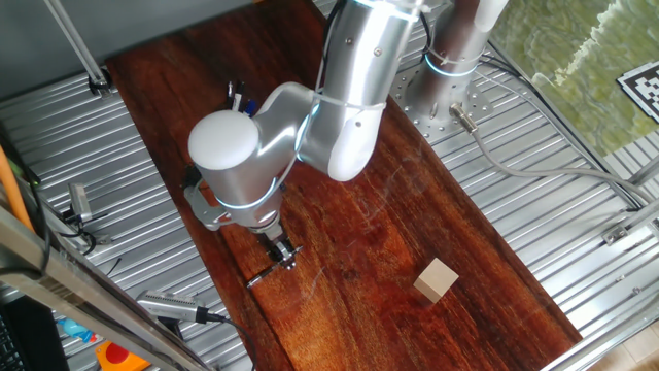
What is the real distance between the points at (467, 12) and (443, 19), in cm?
7.8
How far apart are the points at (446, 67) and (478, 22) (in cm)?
14.4
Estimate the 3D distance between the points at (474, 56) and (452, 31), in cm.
8.6
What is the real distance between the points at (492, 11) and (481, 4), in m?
0.037
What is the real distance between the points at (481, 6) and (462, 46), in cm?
11.8
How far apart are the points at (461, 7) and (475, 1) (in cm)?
4.0
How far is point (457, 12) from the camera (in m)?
0.945
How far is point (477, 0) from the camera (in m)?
0.885
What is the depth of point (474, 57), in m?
1.035
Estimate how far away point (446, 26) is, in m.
0.988
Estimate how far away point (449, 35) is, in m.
0.993
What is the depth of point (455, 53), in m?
1.019
